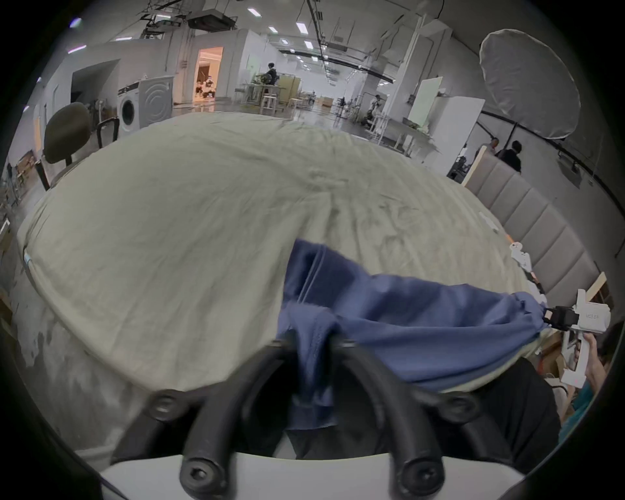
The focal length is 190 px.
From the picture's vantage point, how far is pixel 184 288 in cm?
13.3

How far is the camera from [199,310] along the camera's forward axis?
0.125 m

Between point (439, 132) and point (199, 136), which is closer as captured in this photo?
point (199, 136)

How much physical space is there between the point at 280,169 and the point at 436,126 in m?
4.012

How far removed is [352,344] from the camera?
3.21 inches

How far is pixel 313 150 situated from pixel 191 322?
47.6 cm

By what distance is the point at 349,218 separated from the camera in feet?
0.856

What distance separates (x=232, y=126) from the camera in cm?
50.8

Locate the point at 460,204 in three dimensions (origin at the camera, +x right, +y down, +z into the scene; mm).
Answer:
(586, -183, 574)

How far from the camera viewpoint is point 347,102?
16.726 feet

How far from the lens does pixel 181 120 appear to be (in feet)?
1.781

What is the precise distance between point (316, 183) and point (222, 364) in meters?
0.293

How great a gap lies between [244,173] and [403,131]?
3664mm

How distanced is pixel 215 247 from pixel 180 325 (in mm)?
85

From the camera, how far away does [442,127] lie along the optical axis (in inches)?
92.29

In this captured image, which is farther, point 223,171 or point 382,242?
point 223,171

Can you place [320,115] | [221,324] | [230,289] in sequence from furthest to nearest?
[320,115]
[230,289]
[221,324]

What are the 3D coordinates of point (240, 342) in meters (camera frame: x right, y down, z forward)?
(-0.053, 0.068, 0.119)

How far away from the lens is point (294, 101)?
467.4cm

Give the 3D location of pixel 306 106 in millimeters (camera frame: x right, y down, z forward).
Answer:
(-226, -4978, 5131)

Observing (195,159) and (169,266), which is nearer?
(169,266)

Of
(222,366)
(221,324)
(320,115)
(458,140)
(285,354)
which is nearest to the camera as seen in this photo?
(285,354)

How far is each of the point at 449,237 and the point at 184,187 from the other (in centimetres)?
50.3
